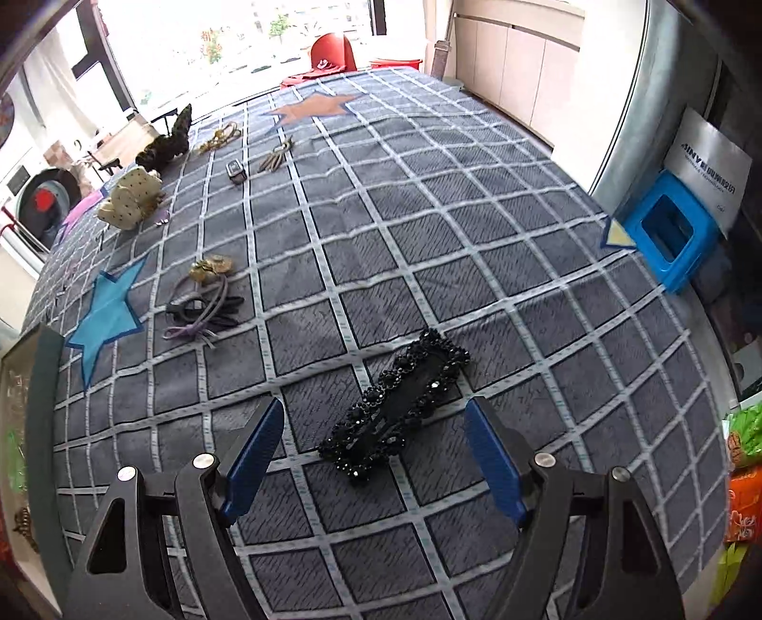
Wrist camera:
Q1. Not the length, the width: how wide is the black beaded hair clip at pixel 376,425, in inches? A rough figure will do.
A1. Roughly 1 in.

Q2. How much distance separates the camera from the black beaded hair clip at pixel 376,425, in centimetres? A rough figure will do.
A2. Roughly 12 cm.

